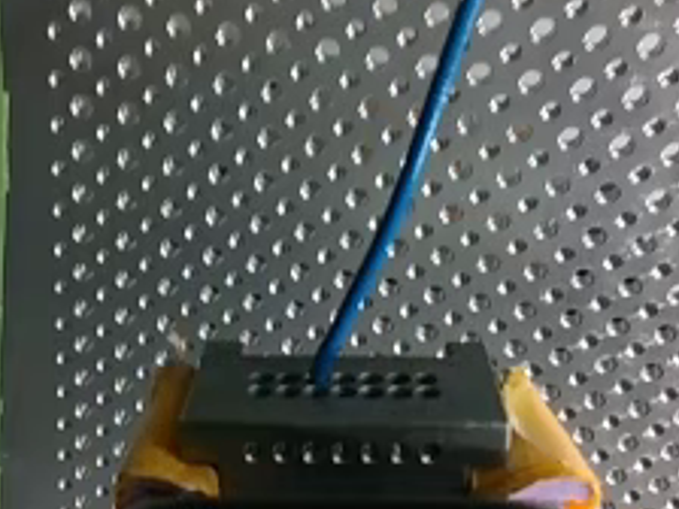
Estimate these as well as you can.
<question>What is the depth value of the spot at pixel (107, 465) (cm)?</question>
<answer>47.0 centimeters</answer>
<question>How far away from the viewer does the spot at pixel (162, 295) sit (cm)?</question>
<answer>41.9 centimeters</answer>
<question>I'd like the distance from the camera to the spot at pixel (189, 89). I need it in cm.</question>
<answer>37.3 centimeters</answer>
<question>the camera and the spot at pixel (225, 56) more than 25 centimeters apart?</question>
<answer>Yes</answer>
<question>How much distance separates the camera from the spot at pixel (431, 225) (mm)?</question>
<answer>388 millimeters</answer>
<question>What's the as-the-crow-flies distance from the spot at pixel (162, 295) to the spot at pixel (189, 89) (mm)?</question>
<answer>100 millimeters</answer>
